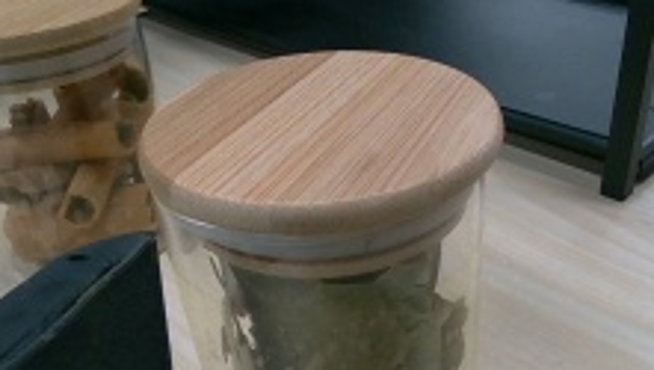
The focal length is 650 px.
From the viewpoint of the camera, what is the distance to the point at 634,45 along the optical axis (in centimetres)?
20.7

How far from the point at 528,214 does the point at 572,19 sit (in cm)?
22.7

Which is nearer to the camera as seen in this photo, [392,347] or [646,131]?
[392,347]

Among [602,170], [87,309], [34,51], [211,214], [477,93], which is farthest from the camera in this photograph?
[602,170]

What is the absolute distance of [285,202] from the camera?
0.313ft

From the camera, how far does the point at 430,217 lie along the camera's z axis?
10.1cm

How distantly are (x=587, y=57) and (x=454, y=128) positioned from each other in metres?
0.274

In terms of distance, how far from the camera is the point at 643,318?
7.06 inches

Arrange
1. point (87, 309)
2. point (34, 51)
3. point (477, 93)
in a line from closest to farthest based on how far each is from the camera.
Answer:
1. point (87, 309)
2. point (477, 93)
3. point (34, 51)

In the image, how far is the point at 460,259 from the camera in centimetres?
11.5

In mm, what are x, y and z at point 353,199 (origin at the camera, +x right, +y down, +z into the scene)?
(4, 2, 95)

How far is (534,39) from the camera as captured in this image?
0.375 m

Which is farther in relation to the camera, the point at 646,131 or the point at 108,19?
the point at 646,131

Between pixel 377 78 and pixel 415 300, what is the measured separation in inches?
1.87

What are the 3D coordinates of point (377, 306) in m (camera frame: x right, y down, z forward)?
(0.009, 0.020, 0.107)

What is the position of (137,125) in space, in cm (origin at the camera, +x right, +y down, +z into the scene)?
(-5.8, -1.8, 21.0)

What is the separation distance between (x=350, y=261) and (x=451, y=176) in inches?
0.82

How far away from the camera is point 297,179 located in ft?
0.331

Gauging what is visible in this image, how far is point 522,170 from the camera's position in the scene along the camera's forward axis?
0.261 meters

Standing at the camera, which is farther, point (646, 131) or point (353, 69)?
point (646, 131)

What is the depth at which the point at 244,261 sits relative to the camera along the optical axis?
0.339 ft

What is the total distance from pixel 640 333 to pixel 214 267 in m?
0.130
